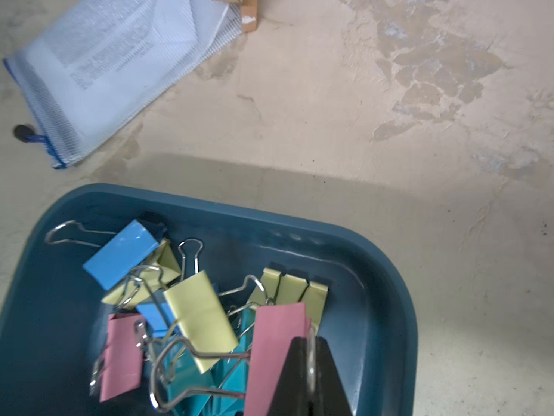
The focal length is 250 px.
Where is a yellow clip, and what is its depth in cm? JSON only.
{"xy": [192, 297], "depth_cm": 16.2}
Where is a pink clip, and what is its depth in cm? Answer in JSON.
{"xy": [122, 354], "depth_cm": 18.6}
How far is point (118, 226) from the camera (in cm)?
20.2
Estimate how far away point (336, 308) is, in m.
0.19
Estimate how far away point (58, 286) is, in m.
0.18
